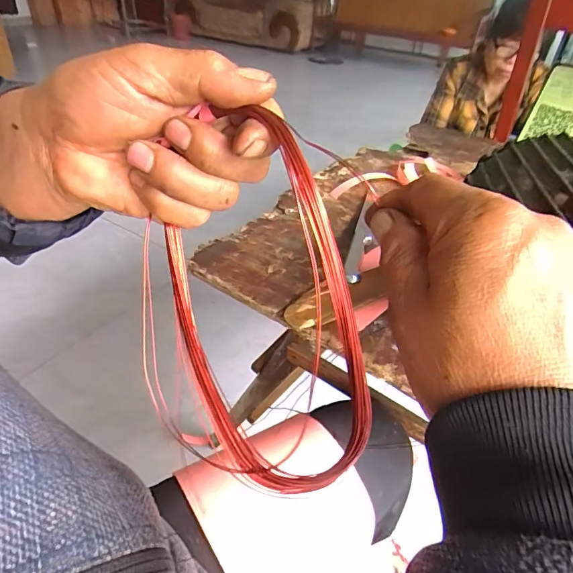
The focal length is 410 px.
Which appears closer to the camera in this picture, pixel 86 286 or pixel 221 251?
pixel 221 251

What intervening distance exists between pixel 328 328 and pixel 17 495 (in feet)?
1.05

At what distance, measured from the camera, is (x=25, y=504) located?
0.16 m

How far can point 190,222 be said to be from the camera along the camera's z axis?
23.0 cm

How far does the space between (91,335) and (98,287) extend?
0.23 meters

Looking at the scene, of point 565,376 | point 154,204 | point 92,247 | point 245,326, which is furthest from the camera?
point 92,247

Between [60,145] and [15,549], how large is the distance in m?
0.18

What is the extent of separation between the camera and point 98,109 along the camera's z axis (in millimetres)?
198

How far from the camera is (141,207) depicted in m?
0.24

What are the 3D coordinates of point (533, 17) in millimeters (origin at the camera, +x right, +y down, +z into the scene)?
(434, -473, 726)

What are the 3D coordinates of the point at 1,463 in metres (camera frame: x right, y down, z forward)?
(-0.113, 0.070, 0.164)

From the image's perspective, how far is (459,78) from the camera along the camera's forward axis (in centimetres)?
136.3

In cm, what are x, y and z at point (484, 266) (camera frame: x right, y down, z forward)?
(6.7, -0.7, 14.1)

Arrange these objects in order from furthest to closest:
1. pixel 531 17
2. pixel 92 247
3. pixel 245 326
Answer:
1. pixel 92 247
2. pixel 245 326
3. pixel 531 17

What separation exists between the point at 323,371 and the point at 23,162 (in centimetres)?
45.1

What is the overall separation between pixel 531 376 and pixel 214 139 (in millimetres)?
169

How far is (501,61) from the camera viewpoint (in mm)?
1235

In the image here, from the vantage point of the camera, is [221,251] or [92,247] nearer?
[221,251]

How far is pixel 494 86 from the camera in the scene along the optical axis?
4.412 feet

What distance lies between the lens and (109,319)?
4.320 ft

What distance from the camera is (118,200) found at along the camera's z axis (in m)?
0.23

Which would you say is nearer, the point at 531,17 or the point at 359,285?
the point at 359,285

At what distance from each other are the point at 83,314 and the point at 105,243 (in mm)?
356
